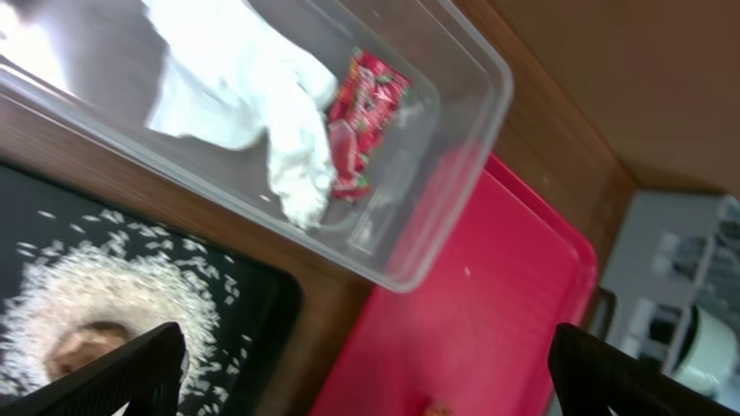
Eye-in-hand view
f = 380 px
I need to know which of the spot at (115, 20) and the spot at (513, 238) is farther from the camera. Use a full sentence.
Comparing the spot at (115, 20) with the spot at (513, 238), the object at greater depth is the spot at (513, 238).
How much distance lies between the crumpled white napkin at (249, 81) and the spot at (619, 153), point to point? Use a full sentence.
Going straight from the crumpled white napkin at (249, 81) to the spot at (619, 153) covers 19.7 inches.
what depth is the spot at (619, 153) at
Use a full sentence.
Seen from the camera, the spot at (619, 153) lies at a depth of 20.3 inches.
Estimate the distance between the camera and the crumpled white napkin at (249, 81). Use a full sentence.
The picture puts the crumpled white napkin at (249, 81) at a depth of 10.2 inches.
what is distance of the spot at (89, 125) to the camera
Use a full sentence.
The distance from the camera to the spot at (89, 125) is 9.3 inches.
